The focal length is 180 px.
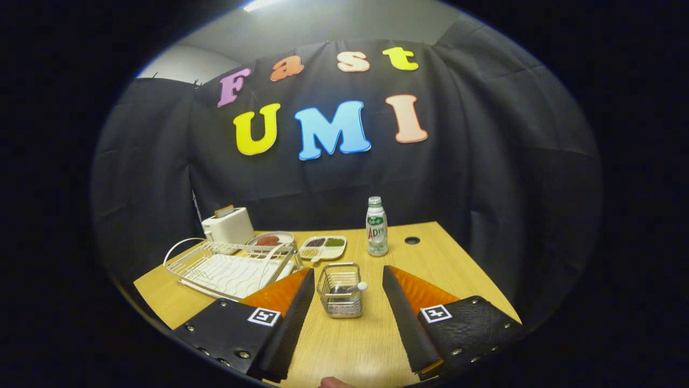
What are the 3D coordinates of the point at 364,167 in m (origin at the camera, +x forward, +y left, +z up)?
(0.792, -0.065, 0.175)

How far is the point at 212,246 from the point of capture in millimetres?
489

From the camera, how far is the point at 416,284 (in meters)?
0.104

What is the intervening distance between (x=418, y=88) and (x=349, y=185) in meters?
0.696

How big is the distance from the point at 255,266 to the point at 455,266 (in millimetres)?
567

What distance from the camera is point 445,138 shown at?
0.718 m

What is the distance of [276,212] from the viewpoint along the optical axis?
87.4 cm

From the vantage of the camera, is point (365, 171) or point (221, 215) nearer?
point (221, 215)

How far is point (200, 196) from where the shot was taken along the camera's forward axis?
2.781ft

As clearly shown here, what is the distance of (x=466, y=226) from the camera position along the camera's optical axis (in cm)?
77.3

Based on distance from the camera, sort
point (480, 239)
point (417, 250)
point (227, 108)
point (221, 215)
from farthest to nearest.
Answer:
point (227, 108) → point (480, 239) → point (221, 215) → point (417, 250)

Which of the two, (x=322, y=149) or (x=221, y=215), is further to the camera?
(x=322, y=149)

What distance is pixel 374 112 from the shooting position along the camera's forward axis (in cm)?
72.7

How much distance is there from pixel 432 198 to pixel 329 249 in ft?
1.842

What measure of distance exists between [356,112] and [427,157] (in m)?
0.412

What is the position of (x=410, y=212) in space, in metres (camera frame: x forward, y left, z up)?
(0.817, -0.295, -0.060)

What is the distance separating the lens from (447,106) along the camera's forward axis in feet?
2.191

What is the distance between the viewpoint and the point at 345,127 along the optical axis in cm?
75.6

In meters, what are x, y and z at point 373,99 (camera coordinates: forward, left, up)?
(0.712, -0.112, 0.561)

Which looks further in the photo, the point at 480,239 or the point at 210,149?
the point at 210,149

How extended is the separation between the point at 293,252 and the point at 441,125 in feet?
2.872

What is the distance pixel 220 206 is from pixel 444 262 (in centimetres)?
115.1

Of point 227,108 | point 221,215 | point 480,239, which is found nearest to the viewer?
point 221,215
